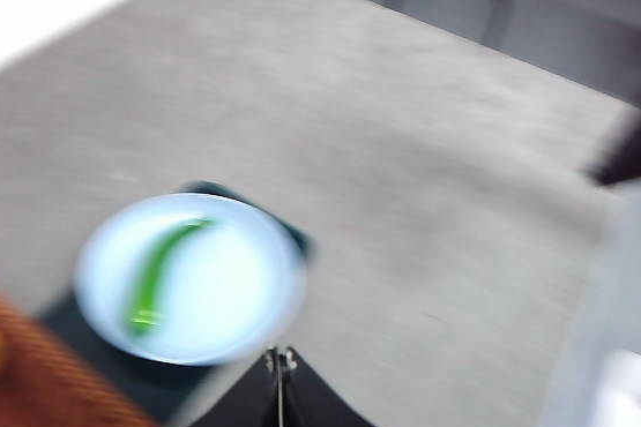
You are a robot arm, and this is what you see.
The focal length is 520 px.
Depth comparison between the plate and the brown woven wicker basket: which is farther?
That's the plate.

How wide must the gripper open to fit around the plate, in millimeters?
230 mm or so.

distance the plate at <231, 284> and the brown woven wicker basket at <49, 411>
In millimeters, please.
Straight line: 196 mm.

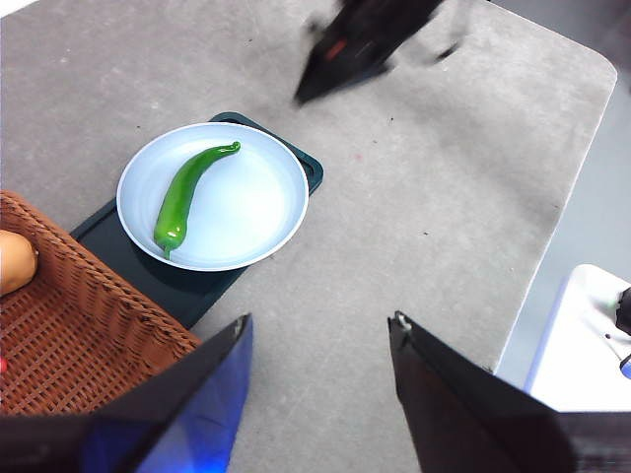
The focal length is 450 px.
distance the wicker basket at <84, 339> and the plate at <250, 199>
In millimeters, please.
Straight line: 216 mm.

